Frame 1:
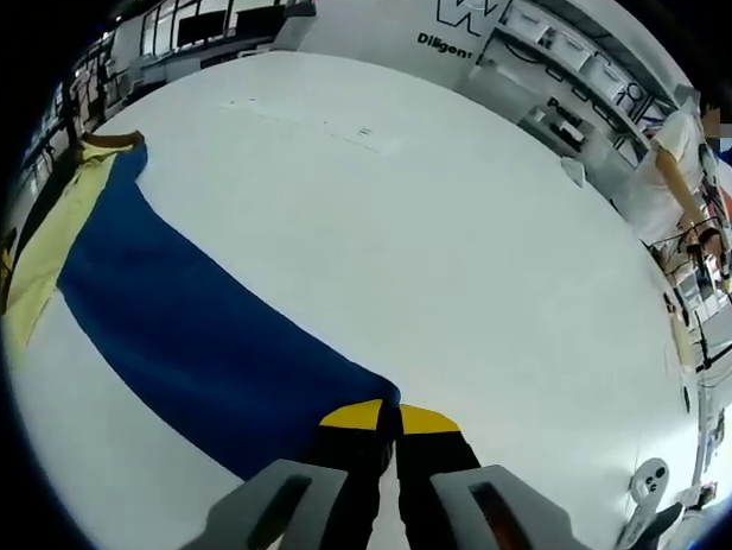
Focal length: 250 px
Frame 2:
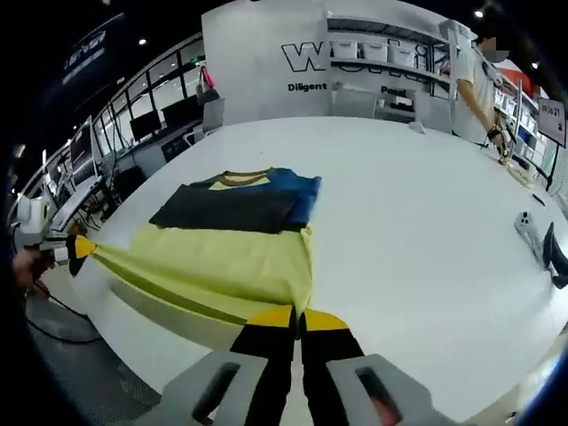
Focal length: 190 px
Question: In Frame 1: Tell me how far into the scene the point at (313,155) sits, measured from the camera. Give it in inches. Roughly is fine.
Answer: About 9 inches from the camera.

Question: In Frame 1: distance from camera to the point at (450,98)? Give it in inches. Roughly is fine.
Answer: Around 20 inches.

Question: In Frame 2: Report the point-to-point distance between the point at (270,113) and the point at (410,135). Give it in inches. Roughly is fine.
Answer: Somewhere around 90 inches.

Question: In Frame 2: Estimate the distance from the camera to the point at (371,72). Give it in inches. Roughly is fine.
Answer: About 70 inches.

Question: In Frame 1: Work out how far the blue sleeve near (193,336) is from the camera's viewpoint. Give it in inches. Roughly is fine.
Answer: 4 inches.

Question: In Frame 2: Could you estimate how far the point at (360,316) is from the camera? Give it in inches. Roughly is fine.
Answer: The depth is 7 inches.

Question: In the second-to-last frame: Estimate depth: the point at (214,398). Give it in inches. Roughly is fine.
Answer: About 4 inches from the camera.

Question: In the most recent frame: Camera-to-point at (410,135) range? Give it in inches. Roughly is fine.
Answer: 25 inches from the camera.

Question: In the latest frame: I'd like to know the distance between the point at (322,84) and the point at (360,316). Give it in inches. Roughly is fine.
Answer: It's about 108 inches.

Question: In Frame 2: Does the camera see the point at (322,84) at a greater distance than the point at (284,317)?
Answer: yes

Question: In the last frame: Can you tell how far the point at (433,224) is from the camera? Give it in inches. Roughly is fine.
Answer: Depth: 10 inches.

